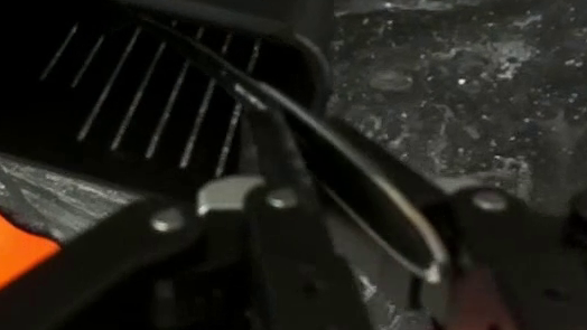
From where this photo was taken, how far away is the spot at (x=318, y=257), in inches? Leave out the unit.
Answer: 4.3
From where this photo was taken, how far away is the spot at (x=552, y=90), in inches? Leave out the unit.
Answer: 12.3
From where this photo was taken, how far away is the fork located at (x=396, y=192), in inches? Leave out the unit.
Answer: 5.4
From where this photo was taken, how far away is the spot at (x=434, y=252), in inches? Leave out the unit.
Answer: 4.7
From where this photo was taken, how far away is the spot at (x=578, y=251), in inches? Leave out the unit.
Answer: 4.9
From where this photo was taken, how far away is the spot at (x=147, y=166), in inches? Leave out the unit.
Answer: 9.0
